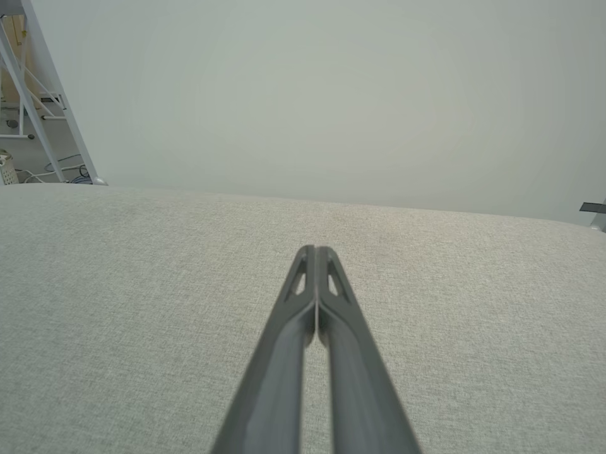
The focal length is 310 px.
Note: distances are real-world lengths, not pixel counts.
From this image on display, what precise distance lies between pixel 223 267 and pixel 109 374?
0.131 metres

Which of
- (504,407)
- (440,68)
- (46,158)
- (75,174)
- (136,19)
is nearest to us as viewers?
(504,407)

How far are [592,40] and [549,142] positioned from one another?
0.549 feet

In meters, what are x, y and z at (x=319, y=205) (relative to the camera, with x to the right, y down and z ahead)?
(0.025, -0.032, 0.457)

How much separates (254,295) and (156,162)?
0.608 m

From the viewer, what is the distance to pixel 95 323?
26.7 cm

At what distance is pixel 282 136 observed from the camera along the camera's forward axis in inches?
25.65

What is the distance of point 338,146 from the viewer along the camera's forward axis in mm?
636

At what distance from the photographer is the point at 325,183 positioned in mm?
692

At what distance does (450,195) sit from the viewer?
0.645 meters

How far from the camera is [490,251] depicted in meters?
0.352

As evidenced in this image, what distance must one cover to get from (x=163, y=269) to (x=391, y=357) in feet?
0.777

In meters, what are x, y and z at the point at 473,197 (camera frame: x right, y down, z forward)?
(0.354, -0.062, 0.636)

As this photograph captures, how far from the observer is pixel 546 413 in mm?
203

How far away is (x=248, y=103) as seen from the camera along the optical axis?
627mm

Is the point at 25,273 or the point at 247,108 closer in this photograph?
the point at 25,273

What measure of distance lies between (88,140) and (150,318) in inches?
28.03

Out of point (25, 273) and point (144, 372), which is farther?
point (25, 273)

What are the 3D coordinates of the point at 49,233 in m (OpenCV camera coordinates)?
(-0.320, 0.008, 0.384)

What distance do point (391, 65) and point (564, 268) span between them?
0.406m

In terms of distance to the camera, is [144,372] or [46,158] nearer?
[144,372]

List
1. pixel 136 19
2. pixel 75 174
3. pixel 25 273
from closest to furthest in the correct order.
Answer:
1. pixel 25 273
2. pixel 136 19
3. pixel 75 174

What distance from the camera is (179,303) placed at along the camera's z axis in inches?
11.18
